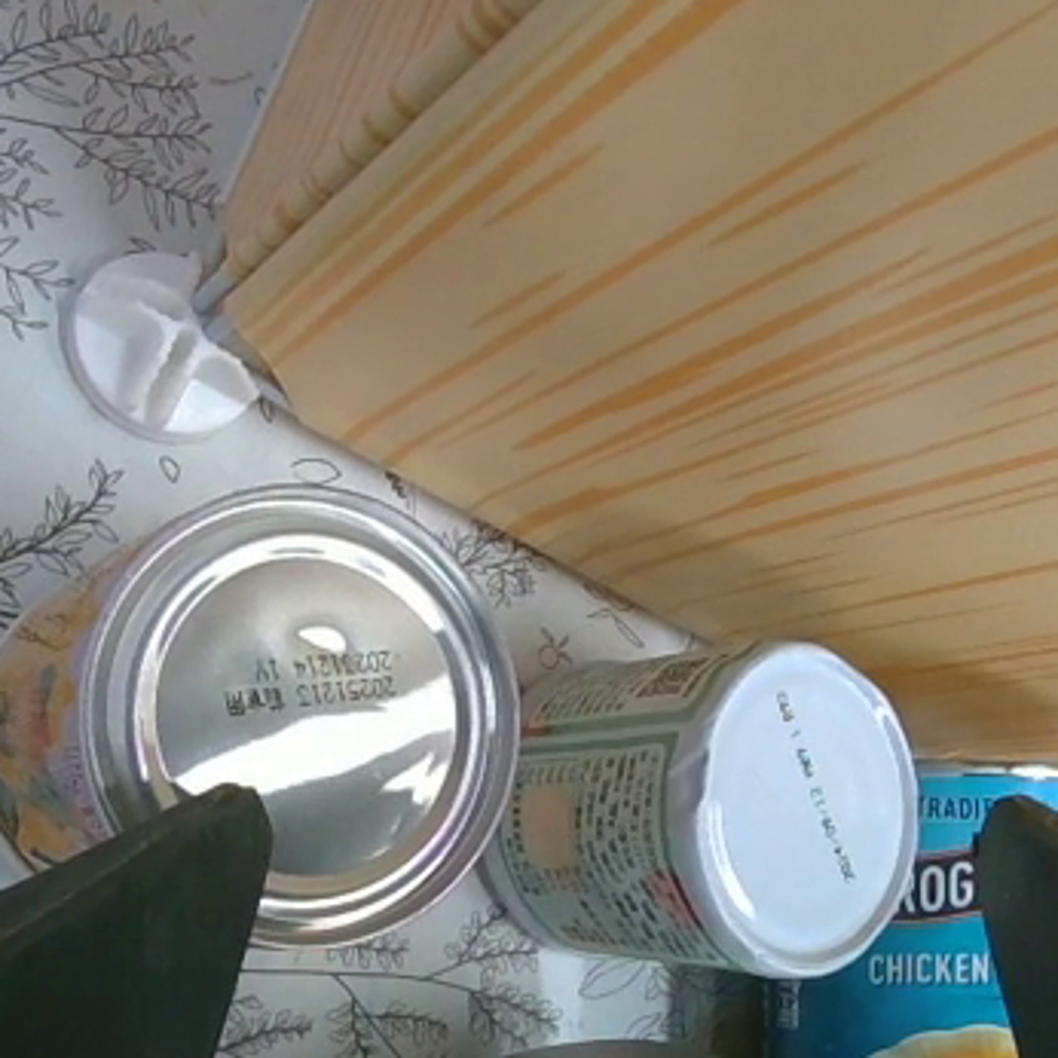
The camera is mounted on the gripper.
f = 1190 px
Question: Looking at the gripper camera image, is the white cap at (145,362) wider than 5 cm? (Y/N)
Answer: N

Question: Which horizontal direction must the white cap at (145,362) itself travel to be centred in the picture?
Answer: right

